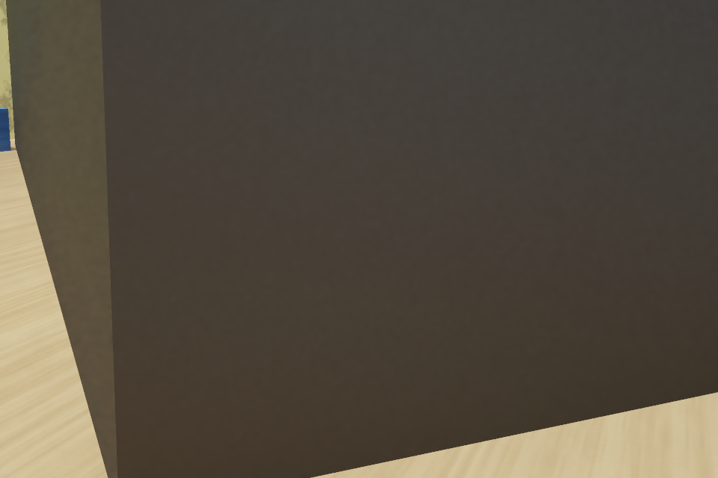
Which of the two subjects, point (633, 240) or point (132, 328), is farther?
point (633, 240)

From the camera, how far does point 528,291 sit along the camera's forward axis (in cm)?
13.4

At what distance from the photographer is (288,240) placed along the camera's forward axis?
113 mm

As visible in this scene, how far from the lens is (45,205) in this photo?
0.223m

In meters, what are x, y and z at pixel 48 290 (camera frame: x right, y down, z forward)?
(-0.083, 0.014, 0.208)

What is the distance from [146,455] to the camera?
11.1 cm

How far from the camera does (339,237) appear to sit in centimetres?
11.6

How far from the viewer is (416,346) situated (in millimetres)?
127

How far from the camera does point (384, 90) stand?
113 millimetres

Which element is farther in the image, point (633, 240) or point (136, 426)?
point (633, 240)

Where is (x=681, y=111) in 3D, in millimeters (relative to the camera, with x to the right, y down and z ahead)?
(58, -23, 140)

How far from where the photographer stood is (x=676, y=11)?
5.26 inches

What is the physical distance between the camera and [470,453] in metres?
0.134

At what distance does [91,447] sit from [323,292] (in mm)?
50

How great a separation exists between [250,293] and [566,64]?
0.207 ft

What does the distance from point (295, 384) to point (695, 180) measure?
0.084m

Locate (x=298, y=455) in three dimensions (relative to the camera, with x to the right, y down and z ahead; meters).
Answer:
(-0.010, 0.034, 0.122)

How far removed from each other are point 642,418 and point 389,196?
7.3 centimetres

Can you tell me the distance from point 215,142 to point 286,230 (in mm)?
17

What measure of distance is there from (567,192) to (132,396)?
3.06 inches
